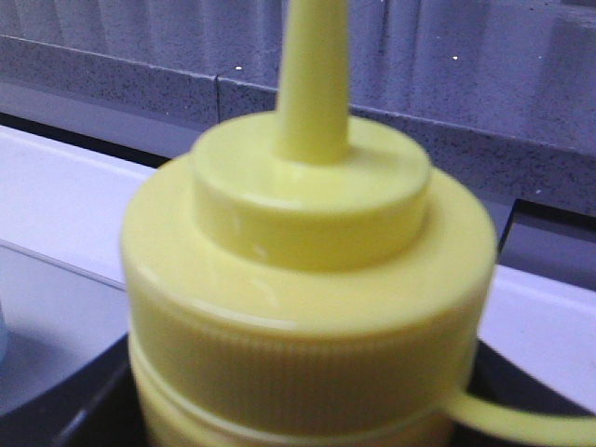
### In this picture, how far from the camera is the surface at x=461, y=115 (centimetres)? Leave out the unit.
30.0

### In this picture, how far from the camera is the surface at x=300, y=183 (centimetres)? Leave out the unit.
6.4

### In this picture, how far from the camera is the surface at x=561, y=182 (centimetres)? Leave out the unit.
27.5

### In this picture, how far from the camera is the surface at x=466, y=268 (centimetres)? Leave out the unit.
6.5

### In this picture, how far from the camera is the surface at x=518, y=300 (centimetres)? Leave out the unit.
29.8

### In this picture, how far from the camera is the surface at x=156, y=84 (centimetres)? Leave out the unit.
36.3

